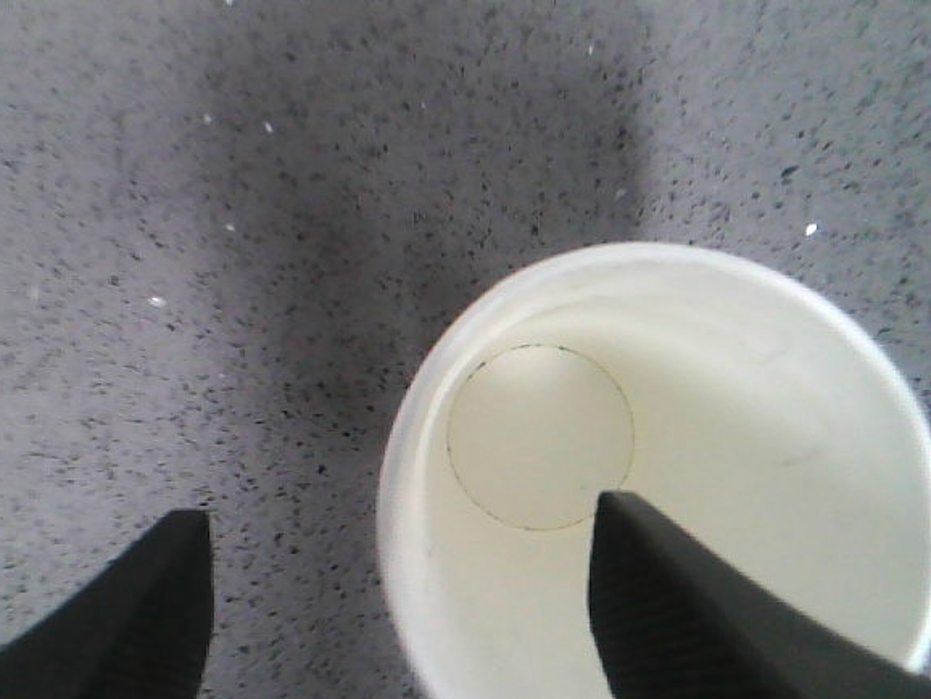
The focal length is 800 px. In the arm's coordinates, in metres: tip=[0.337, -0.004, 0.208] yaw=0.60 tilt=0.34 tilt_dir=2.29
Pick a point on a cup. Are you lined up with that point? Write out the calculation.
Cup: at (682, 377)
Going straight down, the gripper lands at: (403, 539)
Gap right in the picture ≈ 0.063 m
Gap up in the picture ≈ 0.023 m
Picture right, in the arm's axes = (cos(yaw), sin(yaw)) = (cos(0.60), sin(0.60)) = (0.825, 0.565)
Picture up, in the arm's axes = (-sin(yaw), cos(yaw)) = (-0.565, 0.825)
Move = gap right · picture right + gap up · picture up = 0.063 · (0.825, 0.565) + 0.023 · (-0.565, 0.825) = (0.039, 0.055) m
Target = tip + move = (0.337, -0.004) + (0.039, 0.055) = (0.376, 0.051) m
Length of the move = √(0.039² + 0.055²) = 0.067 m
Lined up (within 0.02 m)? 0.067 ≥ 0.02, so no
